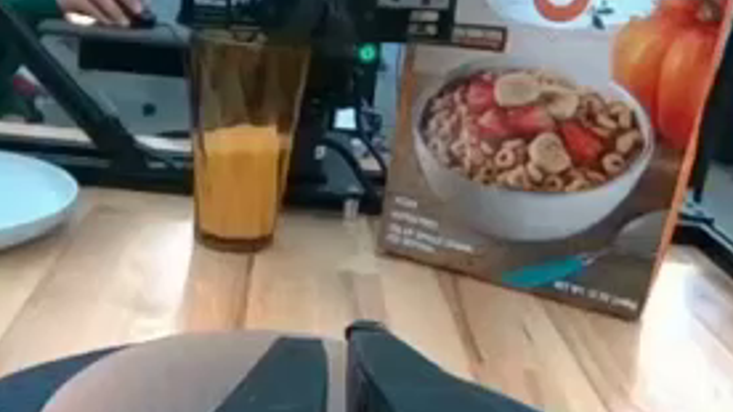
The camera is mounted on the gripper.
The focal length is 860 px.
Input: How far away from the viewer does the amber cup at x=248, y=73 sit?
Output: Depth: 60.6 cm.
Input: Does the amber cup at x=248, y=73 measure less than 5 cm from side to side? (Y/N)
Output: N.
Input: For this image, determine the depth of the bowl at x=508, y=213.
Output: It's roughly 61.4 cm from the lens.
